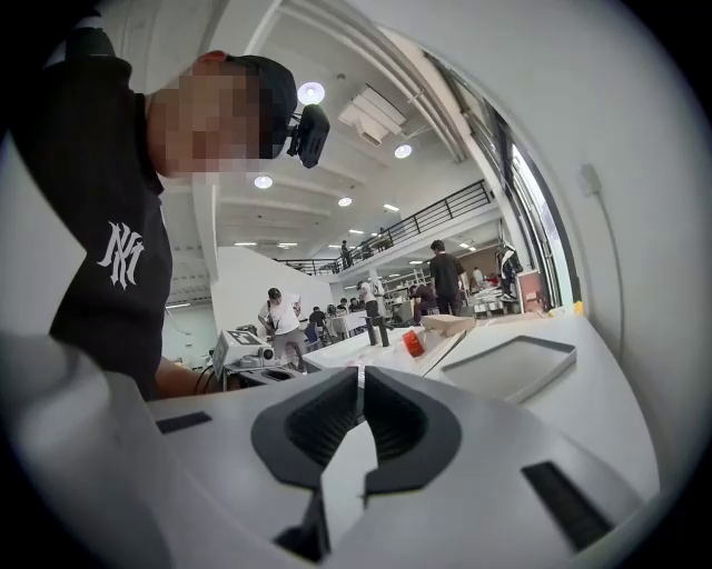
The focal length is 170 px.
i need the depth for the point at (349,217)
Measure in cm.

659 cm

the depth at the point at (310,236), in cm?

772 cm

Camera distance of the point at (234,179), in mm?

3650 mm

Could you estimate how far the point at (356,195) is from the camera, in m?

6.30 m

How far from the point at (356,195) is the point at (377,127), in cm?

297 cm

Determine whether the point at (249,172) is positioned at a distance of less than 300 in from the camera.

Yes

